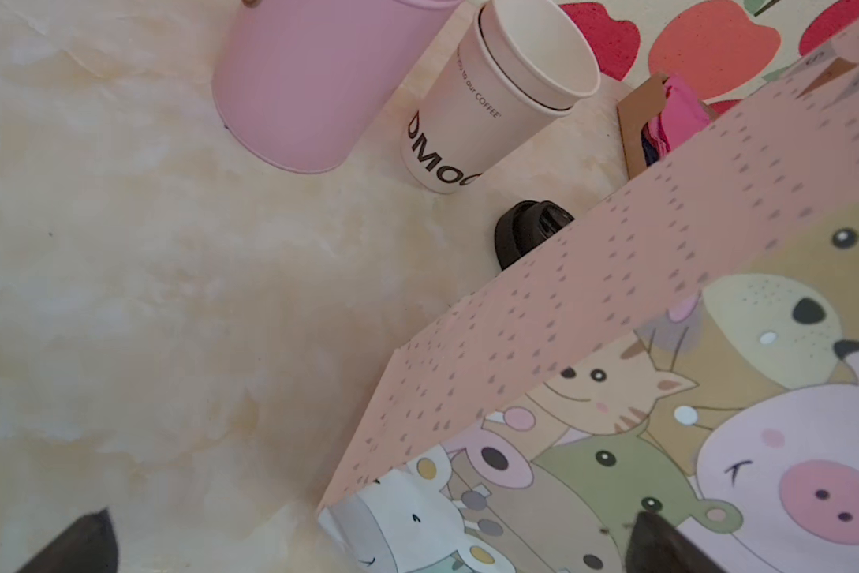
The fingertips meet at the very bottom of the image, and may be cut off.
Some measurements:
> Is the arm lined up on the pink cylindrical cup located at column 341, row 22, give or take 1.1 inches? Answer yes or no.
No.
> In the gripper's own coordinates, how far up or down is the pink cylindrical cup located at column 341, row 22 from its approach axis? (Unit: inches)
2.3 inches up.
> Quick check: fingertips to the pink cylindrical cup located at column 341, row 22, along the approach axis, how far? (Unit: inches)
8.4 inches.
